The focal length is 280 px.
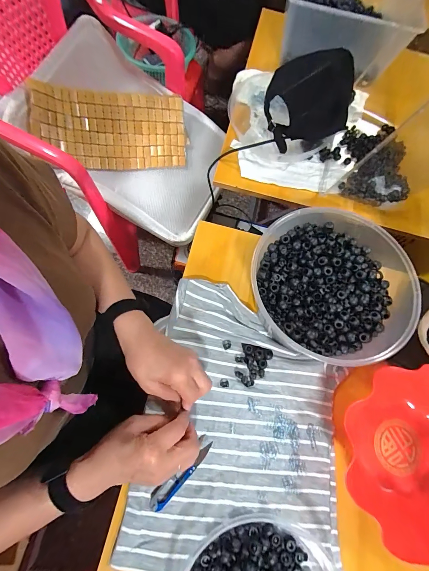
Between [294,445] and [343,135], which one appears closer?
[294,445]

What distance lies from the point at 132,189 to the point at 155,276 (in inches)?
13.74

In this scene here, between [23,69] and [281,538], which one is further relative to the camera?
[23,69]

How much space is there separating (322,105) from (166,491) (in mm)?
657

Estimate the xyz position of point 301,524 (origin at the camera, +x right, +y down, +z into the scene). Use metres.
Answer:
(0.115, 0.315, 0.372)

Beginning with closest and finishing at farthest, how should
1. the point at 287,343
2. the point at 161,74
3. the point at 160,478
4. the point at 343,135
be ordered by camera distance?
the point at 160,478 < the point at 287,343 < the point at 343,135 < the point at 161,74

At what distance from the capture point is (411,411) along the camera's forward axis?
16.70 inches

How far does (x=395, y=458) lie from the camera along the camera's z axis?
412 millimetres

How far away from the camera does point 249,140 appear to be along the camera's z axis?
60.4 centimetres

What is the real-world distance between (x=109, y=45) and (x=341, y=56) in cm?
62.1

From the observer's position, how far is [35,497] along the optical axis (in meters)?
0.319

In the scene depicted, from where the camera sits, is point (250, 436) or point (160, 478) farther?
point (250, 436)

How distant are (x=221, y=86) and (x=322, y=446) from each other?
1.393m

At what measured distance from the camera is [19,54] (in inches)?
26.73

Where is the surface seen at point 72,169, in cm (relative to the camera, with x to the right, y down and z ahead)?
(-28.8, -23.6, 57.2)

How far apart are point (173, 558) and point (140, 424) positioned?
0.168 meters

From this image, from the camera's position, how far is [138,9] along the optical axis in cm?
100.5

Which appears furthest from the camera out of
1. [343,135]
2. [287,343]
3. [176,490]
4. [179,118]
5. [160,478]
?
[179,118]

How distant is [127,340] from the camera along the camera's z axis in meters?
0.365

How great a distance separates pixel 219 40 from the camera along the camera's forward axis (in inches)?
39.98

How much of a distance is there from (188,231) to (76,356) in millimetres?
505

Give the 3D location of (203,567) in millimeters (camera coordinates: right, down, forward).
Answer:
(-13, 340, 339)

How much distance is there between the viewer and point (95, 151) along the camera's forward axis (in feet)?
2.411
